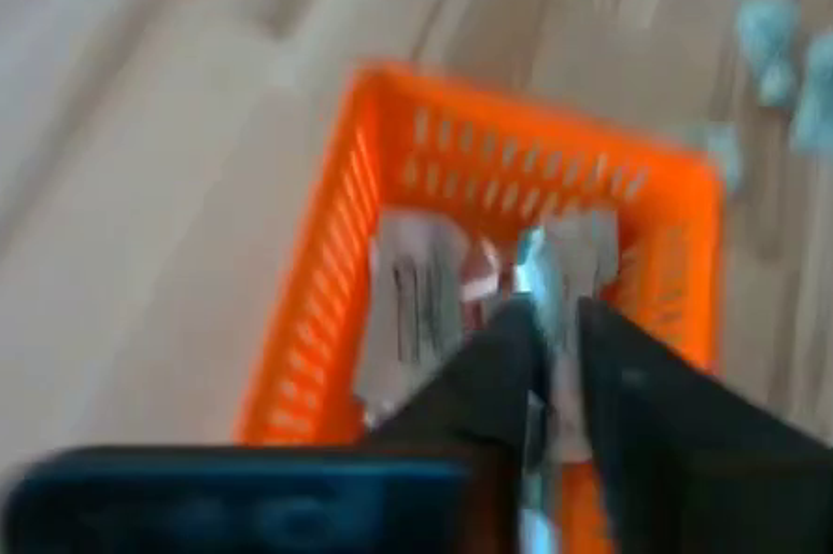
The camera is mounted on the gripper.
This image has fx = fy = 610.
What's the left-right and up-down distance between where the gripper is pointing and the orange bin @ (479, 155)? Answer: Left: 0.8 inches / up: 0.4 inches.
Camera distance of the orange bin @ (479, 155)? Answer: Approx. 7.6 inches.
